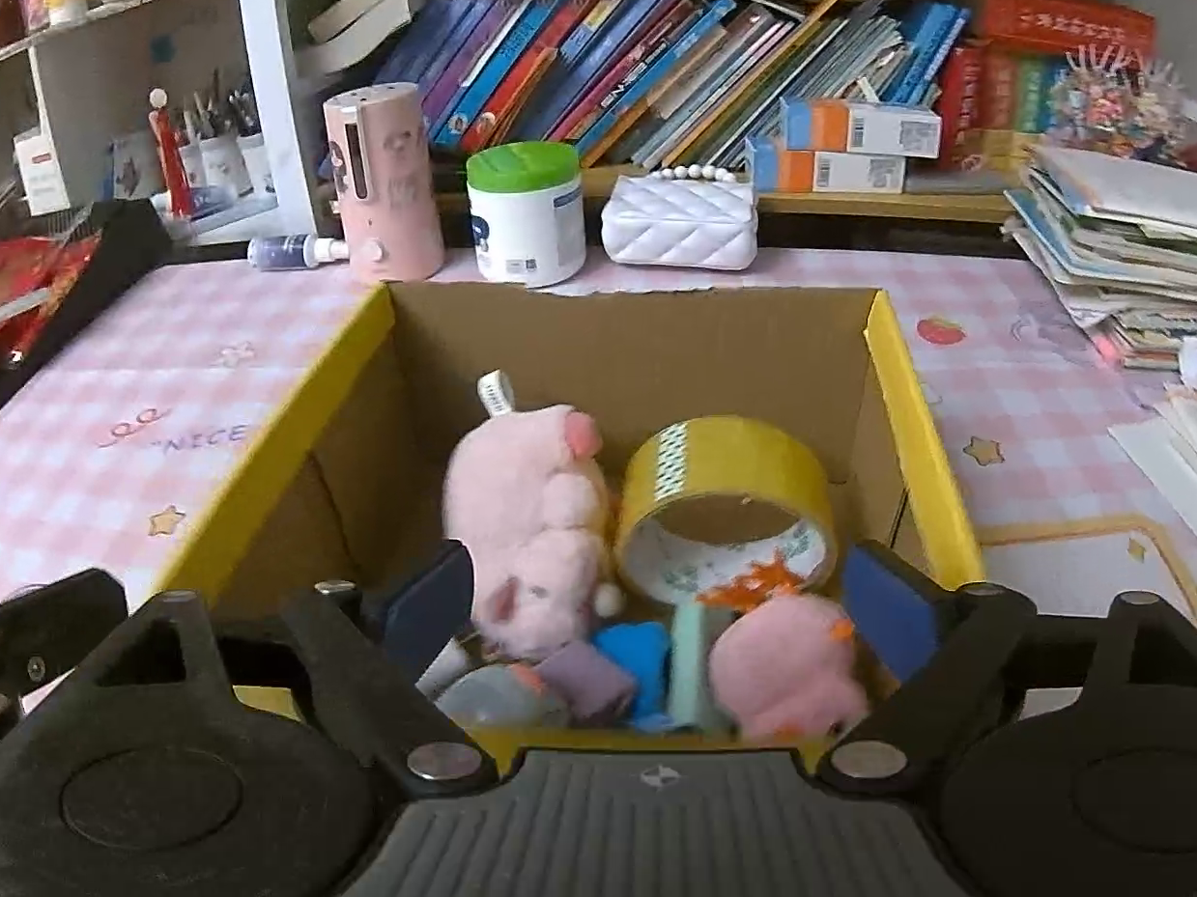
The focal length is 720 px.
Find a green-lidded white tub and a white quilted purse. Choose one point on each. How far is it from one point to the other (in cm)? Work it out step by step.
Green-lidded white tub: pixel (527, 212), depth: about 54.7 cm
White quilted purse: pixel (681, 220), depth: about 57.6 cm
Gap in the image plane: about 12.1 cm
Depth gap = 57.6 - 54.7 = 2.9 cm
Straight-line distance = sqrt(gap in the image plane^2 + depth gap^2) = sqrt(12.1^2 + 2.9^2) = 12.4 cm
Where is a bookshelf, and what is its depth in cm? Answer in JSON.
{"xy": [681, 56], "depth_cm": 64.5}
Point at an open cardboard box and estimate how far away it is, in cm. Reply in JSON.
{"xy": [912, 405], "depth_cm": 25.5}
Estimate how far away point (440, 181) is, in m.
0.679
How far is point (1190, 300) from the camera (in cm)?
44.6
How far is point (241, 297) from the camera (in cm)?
60.2
